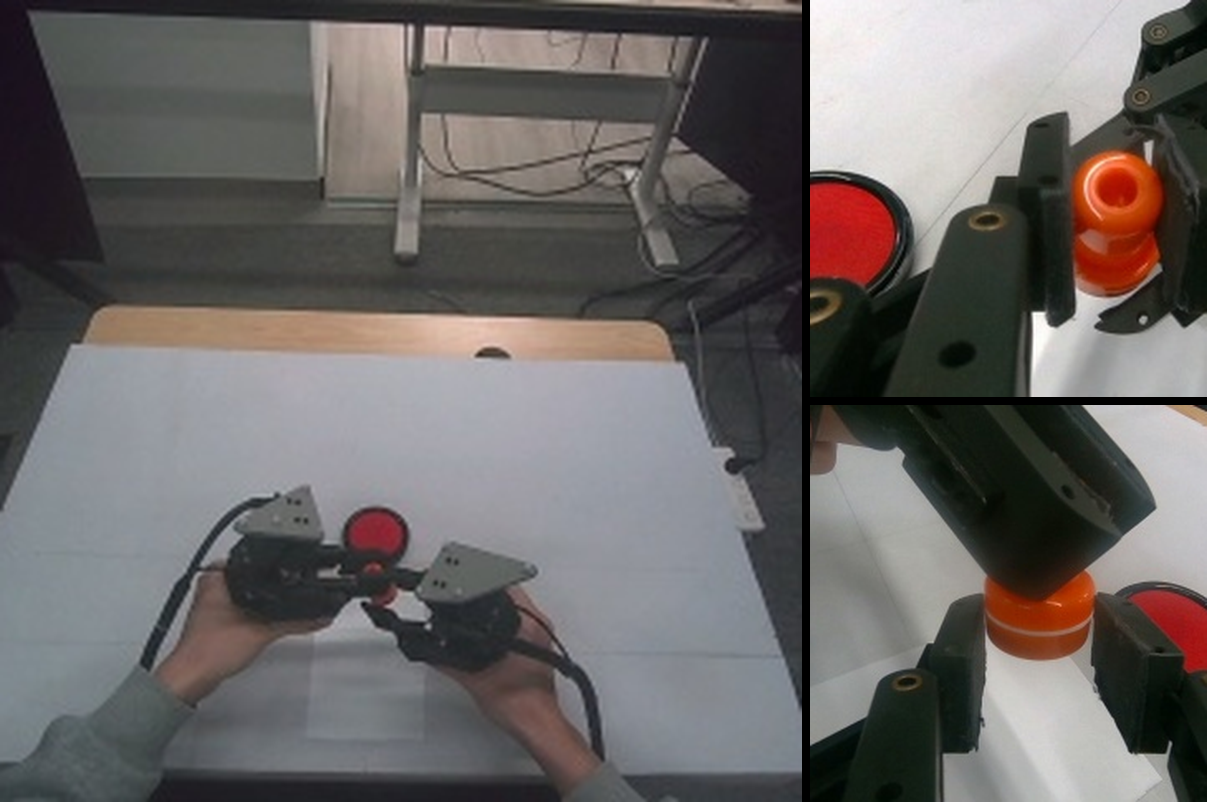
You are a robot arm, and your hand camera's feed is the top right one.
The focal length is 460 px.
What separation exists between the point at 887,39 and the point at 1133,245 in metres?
0.239

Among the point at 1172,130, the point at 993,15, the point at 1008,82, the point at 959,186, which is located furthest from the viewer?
the point at 993,15

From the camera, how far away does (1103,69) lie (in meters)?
0.298

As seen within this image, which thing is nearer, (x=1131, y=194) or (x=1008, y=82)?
(x=1131, y=194)

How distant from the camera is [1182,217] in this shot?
82mm

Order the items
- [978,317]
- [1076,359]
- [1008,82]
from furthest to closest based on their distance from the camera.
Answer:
[1008,82] → [1076,359] → [978,317]

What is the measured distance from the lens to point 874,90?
261 millimetres

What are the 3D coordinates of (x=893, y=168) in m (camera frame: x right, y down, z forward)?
(-0.053, -0.014, 0.231)

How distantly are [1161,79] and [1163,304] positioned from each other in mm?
65

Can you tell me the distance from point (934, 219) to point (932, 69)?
106 millimetres

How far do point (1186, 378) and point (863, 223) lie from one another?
0.478 ft

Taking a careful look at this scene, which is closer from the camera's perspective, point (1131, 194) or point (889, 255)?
point (1131, 194)

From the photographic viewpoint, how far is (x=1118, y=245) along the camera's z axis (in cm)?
9.7

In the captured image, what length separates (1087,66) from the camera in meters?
0.298

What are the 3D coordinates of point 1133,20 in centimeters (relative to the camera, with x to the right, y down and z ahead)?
(9.5, -13.6, 33.9)

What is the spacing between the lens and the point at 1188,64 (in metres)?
0.130

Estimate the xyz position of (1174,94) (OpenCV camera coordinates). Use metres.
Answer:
(0.048, -0.030, 0.128)

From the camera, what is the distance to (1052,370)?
7.03 inches

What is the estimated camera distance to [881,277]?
0.182m

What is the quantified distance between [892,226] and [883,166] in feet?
0.146

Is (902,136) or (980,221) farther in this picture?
(902,136)

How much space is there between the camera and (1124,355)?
0.184 meters

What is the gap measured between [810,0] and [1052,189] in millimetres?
283
